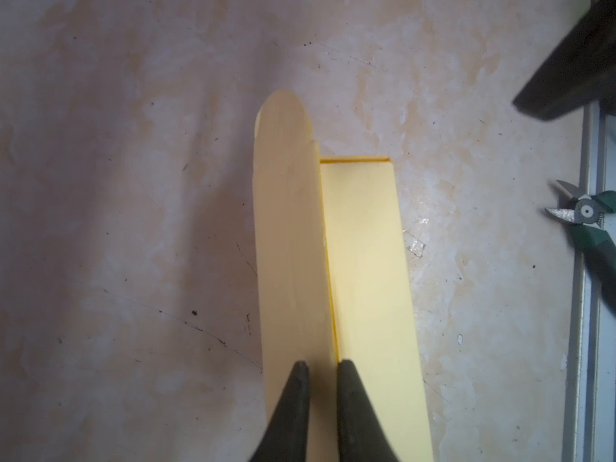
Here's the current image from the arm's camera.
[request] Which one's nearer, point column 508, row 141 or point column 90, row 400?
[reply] Point column 90, row 400 is in front.
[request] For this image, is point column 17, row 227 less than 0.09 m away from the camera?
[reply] Nope
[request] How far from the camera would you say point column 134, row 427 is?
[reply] That's 0.201 m.
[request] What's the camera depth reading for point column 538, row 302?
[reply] It's 0.227 m away.
